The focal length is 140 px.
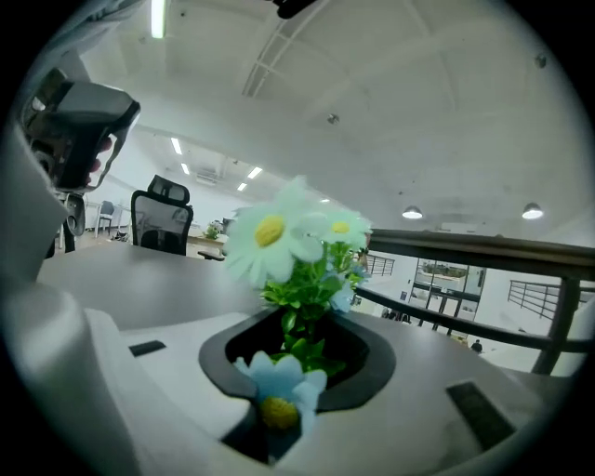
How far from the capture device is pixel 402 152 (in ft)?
8.886

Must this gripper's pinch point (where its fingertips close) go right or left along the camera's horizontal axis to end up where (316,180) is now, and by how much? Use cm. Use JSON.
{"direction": "right", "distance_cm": 44.0}

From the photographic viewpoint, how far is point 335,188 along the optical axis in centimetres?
342.5

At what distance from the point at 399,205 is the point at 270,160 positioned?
17.236ft

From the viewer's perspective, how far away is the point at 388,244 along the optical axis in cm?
44.0

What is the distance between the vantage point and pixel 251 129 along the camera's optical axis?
2.195m

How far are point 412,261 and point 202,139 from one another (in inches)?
364.73

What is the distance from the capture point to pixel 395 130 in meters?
2.233

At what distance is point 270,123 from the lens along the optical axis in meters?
2.314

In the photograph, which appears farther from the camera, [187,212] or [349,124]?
[349,124]

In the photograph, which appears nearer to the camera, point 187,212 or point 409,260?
point 187,212

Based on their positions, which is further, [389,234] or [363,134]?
[363,134]

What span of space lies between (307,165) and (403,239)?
2970mm

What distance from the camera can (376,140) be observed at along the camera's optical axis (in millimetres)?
2695

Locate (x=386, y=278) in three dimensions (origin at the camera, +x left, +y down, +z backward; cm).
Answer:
(-455.8, 220.0, -642.5)

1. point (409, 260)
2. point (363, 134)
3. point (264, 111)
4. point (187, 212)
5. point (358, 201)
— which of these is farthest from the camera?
point (409, 260)

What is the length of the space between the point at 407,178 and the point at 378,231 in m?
4.556

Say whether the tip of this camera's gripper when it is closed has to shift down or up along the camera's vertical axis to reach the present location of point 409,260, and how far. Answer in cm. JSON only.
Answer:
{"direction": "down", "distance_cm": 126.9}

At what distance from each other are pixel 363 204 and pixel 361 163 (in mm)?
1238

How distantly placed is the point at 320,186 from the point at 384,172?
7.218 feet

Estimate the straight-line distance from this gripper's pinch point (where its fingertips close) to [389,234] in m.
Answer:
0.462

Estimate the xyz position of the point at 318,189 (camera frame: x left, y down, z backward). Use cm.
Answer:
(-48.3, -109.5, -319.8)

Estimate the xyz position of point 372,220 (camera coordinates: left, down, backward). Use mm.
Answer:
(-2587, -523, -4555)

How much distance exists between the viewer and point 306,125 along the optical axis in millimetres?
2649

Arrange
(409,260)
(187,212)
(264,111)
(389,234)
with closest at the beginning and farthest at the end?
(389,234) → (187,212) → (264,111) → (409,260)

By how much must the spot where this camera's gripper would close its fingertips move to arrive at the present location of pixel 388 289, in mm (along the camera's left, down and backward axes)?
(-4751, 2776, -6314)

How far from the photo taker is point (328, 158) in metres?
3.117
